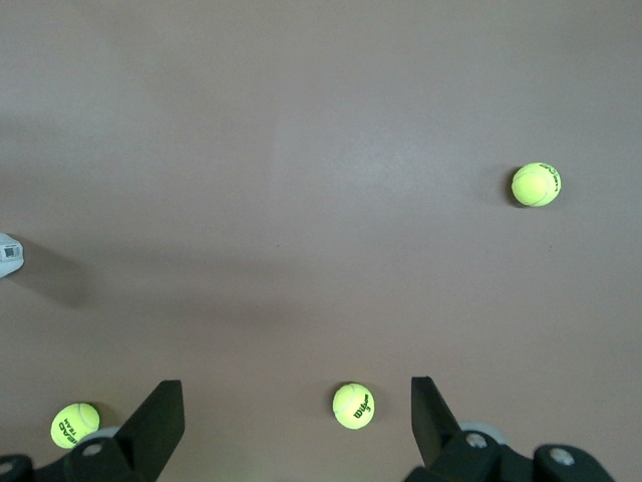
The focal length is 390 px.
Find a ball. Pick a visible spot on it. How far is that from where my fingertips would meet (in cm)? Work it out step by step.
Where the fingertips would meet: at (297, 384), depth ≈ 16.4 cm
Ball: at (536, 186), depth ≈ 57.3 cm
Ahead = object depth - fingertip depth = 57.3 - 16.4 = 40.9 cm
Right of the fingertips ≈ 32.7 cm
Down from the fingertips ≈ -14.3 cm
Distance = √(ahead² + right² + down²) = √(40.9² + 32.7² + (-14.3)²) = 54.3 cm
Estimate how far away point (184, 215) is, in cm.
63.8
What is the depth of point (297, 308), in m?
0.653
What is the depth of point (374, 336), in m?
0.657
